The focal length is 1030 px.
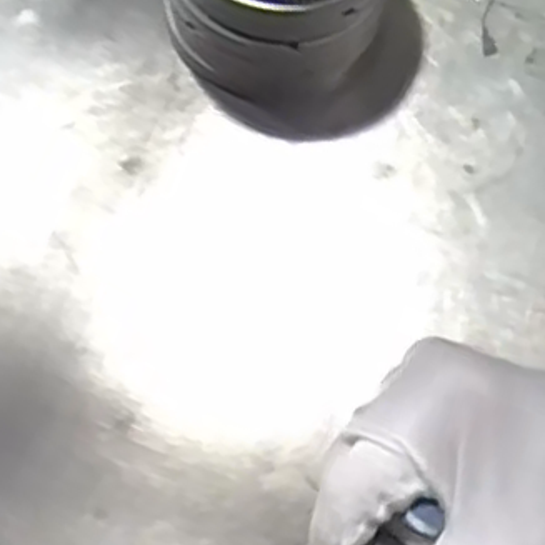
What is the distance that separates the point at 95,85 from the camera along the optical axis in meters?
0.695

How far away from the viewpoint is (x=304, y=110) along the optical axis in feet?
2.283

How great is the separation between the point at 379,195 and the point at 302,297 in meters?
0.084

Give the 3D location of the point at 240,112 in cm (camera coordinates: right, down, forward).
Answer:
(-2.1, -10.9, 69.3)

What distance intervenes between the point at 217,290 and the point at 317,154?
119mm

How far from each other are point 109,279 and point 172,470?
0.129 meters

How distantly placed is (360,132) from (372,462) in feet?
1.359

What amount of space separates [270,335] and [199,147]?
136 millimetres

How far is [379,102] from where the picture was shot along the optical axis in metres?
0.706

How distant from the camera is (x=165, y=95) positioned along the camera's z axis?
69.4 centimetres

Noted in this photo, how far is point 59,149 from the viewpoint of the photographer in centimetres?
68.1

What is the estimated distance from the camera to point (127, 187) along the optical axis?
673mm

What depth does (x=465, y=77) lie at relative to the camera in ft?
2.297

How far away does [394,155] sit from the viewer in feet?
2.259

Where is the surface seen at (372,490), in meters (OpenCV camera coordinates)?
(0.030, 0.065, 0.310)

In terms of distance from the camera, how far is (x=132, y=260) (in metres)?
0.667

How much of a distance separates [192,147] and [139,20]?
0.103m

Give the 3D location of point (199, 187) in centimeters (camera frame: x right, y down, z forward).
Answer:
(-4.9, -5.7, 68.2)
